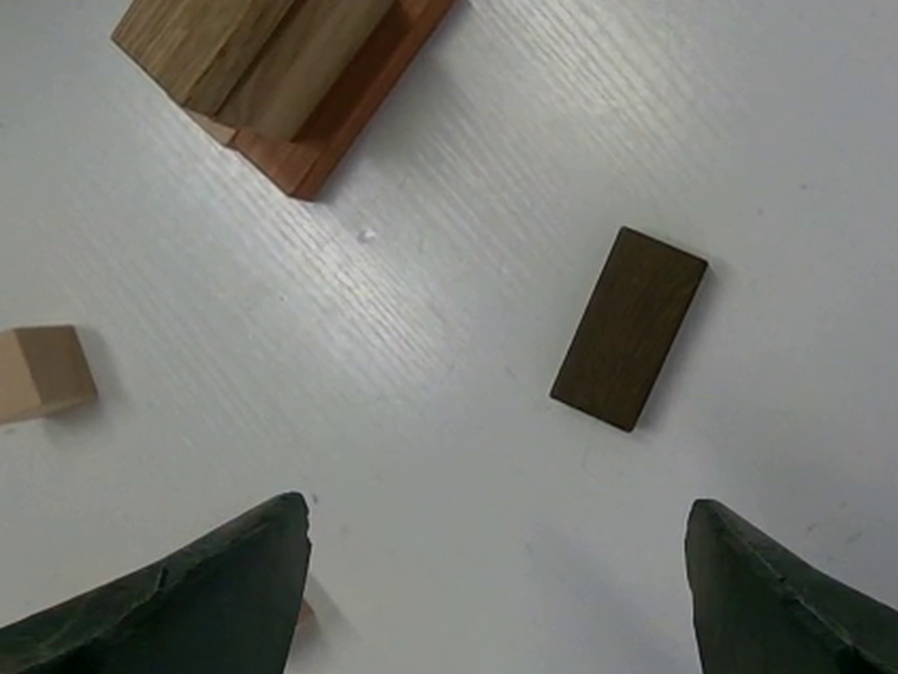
Question: For a robot that picked up the cube seen at x=30, y=372, which way would it carry it to reach the dark brown block seen at x=647, y=282, left or right in the frame?
Answer: right

Question: Is the dark brown block seen at x=647, y=282 narrow enough to fit between fingers that open to 6 cm? Return a boolean.
Answer: True

